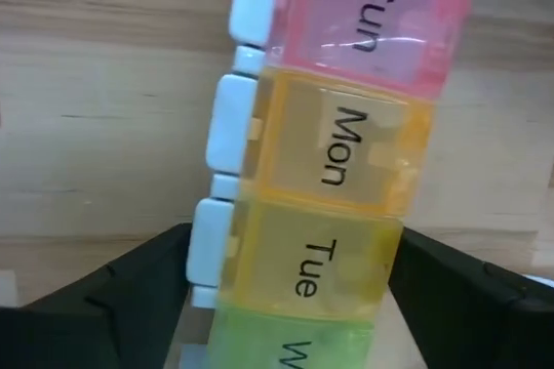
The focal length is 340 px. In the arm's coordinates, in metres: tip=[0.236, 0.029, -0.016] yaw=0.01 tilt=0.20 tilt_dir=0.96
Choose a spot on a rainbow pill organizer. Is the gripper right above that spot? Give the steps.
Rainbow pill organizer: pixel (321, 119)
Spot straight below the gripper: (294, 241)
Offset right in the image ≈ 0.002 m
Offset up in the image ≈ 0.039 m
Image right, in the arm's axes = (cos(yaw), sin(yaw)) = (cos(0.01), sin(0.01)) = (1.000, 0.010)
Image up, in the arm's axes = (-sin(yaw), cos(yaw)) = (-0.010, 1.000)
Move = offset right * image right + offset up * image up = 0.002 * (1.000, 0.010) + 0.039 * (-0.010, 1.000) = (0.002, 0.039) m
New position = tip + move = (0.236, 0.029) + (0.002, 0.039) = (0.238, 0.068) m
Length of the move = sqrt(0.002^2 + 0.039^2) = 0.039 m
Lined up (within 0.02 m)? 0.039 >= 0.02, so no
